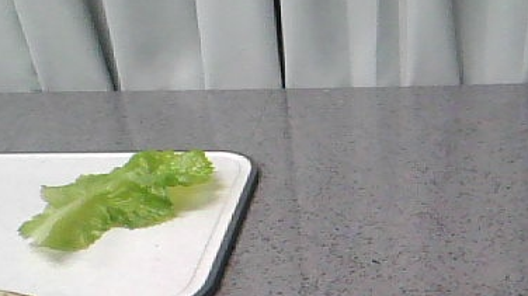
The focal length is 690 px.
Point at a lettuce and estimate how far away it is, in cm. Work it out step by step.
Location: (115, 197)
Edge pixels: (21, 234), (212, 165)
Apparent size = sqrt((212 - 21)**2 + (234 - 165)**2) = 203 px
Real size ~ 14.8 cm
Distance = focal length * real size / apparent size = 690 * 14.8 / 203 = 50.3 cm
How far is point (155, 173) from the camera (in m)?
0.54
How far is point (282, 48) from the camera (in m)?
0.78
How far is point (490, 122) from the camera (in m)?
0.69
